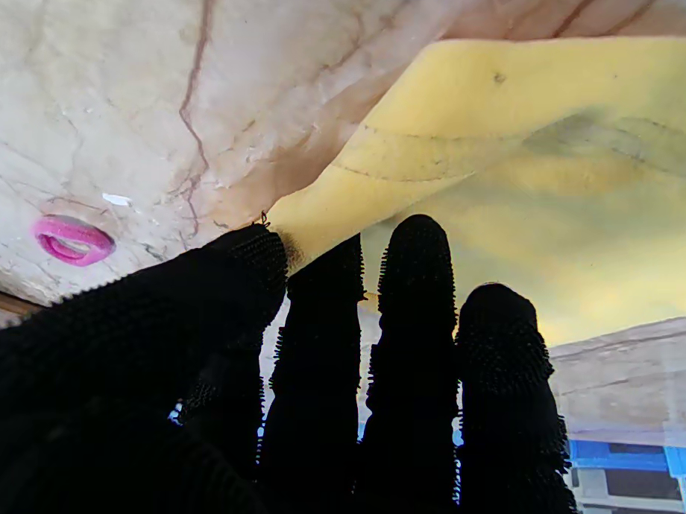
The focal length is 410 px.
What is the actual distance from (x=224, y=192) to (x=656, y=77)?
11.3 centimetres

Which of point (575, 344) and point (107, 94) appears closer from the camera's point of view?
point (107, 94)

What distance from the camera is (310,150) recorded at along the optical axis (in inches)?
4.45

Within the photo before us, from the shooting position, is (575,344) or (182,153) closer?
(182,153)

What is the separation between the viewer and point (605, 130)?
9.4 centimetres

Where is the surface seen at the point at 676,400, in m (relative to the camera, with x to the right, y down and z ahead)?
(0.176, 0.076, 0.227)

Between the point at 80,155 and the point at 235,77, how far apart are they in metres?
0.07

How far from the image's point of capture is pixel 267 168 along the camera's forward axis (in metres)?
0.12

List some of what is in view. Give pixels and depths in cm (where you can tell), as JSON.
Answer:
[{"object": "pink rubber band", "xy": [73, 240]}, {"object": "foam", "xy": [549, 176], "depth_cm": 10.8}]

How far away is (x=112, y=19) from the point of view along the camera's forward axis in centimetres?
8.8

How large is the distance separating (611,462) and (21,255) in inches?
17.50

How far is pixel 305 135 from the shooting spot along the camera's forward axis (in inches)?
4.27

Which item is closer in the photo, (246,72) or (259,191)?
(246,72)

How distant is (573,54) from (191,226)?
0.13m

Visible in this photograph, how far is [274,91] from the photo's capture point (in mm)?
98

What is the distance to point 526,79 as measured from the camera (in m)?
0.09

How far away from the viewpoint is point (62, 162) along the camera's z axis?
137 mm

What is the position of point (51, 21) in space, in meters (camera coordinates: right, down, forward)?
(-0.068, -0.055, 0.090)
